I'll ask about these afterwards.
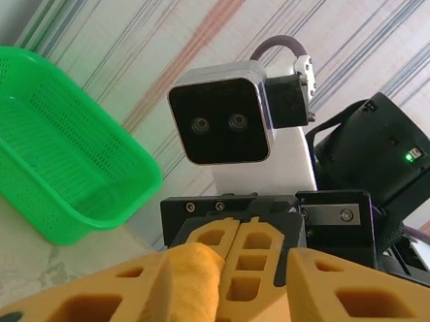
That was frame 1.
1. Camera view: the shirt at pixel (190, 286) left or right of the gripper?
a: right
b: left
b
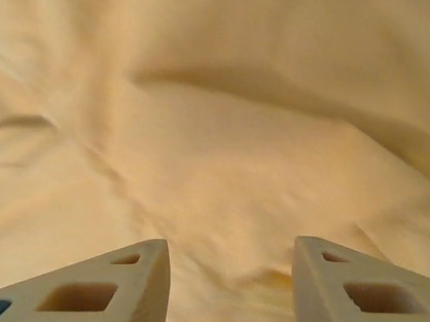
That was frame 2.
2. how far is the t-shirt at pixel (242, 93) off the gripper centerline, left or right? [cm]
right: 0.4 centimeters
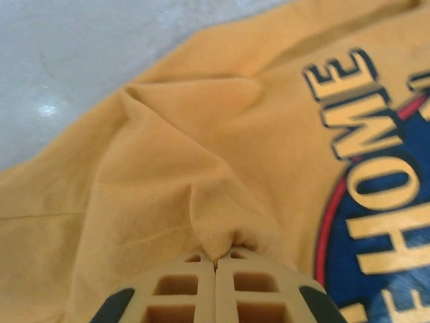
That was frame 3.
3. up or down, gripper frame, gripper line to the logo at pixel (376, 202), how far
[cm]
up: 1.7 centimeters
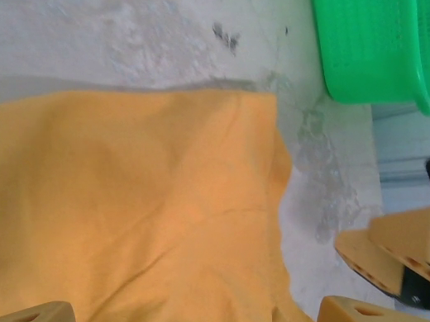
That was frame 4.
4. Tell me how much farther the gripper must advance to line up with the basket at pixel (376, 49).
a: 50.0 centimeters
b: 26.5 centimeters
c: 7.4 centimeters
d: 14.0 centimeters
b
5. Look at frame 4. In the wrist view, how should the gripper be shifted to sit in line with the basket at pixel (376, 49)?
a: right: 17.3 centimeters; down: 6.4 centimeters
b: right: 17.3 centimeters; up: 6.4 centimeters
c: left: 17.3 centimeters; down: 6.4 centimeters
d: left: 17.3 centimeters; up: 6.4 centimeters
b
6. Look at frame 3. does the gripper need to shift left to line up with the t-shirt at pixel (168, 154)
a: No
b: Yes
b
